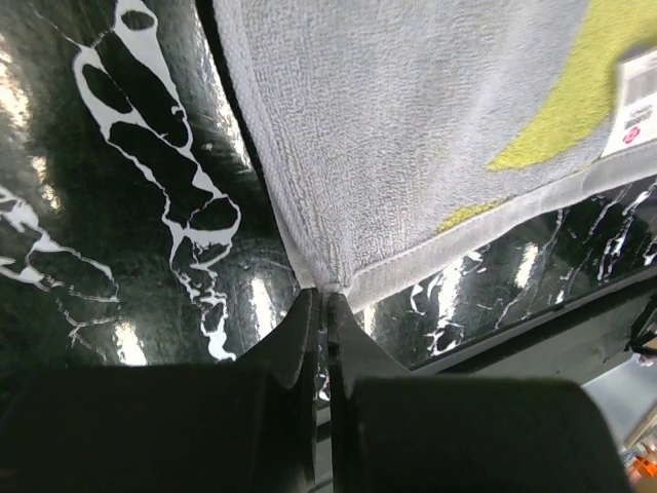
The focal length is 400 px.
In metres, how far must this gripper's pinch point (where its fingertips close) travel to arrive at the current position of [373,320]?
0.07

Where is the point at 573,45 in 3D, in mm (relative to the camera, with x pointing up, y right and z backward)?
(83, 99, -160)

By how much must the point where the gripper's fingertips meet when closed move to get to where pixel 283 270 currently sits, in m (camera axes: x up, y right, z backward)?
(0.011, -0.017, -0.018)

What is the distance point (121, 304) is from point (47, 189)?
48mm

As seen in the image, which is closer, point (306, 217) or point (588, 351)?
point (306, 217)

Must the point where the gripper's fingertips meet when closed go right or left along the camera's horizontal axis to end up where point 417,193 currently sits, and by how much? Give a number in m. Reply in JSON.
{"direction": "right", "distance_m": 0.038}

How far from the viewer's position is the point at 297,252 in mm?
163

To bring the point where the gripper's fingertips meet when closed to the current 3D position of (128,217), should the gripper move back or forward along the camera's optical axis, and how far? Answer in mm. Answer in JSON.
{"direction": "back", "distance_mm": 22}

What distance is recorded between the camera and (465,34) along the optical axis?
13.8cm

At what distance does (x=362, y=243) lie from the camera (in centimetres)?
16.6

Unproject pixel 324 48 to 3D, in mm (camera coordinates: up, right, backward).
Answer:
(62, -2, -123)

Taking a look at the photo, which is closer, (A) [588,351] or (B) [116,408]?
(B) [116,408]

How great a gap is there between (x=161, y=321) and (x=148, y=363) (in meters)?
0.02

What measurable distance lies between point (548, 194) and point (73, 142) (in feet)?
0.68

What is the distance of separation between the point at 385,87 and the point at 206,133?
62 millimetres

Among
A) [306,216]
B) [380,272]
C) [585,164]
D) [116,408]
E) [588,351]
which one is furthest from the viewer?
[588,351]

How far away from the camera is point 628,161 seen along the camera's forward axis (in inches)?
8.56

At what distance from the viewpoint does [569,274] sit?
0.925 ft

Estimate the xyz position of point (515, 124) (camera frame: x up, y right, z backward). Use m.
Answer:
(0.054, 0.080, -0.171)

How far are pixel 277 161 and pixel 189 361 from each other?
0.10m

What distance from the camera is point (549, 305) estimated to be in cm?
29.5

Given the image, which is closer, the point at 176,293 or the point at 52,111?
the point at 52,111

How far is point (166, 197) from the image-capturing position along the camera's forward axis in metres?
0.13

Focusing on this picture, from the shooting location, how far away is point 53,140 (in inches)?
4.23

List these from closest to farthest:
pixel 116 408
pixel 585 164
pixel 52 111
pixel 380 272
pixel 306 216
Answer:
pixel 116 408 < pixel 52 111 < pixel 306 216 < pixel 380 272 < pixel 585 164

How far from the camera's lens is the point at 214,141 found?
12.6cm
